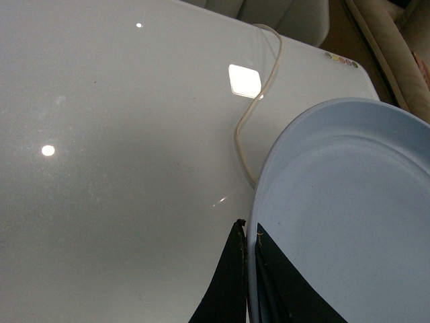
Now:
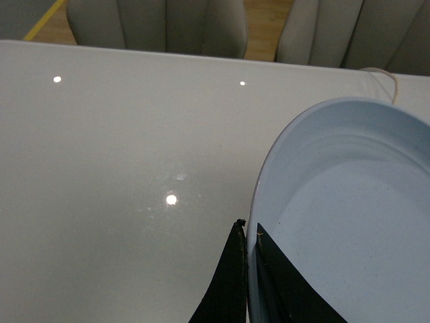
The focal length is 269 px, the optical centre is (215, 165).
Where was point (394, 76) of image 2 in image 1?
[280, 37]
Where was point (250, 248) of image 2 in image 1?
on the gripper
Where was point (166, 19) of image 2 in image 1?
out of view
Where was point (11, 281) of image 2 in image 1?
out of view
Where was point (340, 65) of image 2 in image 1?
[237, 15]
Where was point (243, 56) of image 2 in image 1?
out of view
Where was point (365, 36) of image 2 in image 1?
out of view
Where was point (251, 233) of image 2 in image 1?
on the gripper
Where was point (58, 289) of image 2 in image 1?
out of view
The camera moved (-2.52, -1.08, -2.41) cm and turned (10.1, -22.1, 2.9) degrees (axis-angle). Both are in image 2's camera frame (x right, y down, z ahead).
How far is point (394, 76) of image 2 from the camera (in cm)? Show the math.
Match in image 1: (280, 37)
Lens distortion: small
With the camera's turn undone = (280, 37) rotated by (-10.1, 22.1, -2.9) degrees = (391, 68)
Parallax in y = 68 - 76 = -8 px, too small to triangulate
Estimated depth: about 62.9 cm
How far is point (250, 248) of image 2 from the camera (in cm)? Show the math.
Match in image 1: it moves with the camera, so can't triangulate
Estimated depth: about 8.3 cm
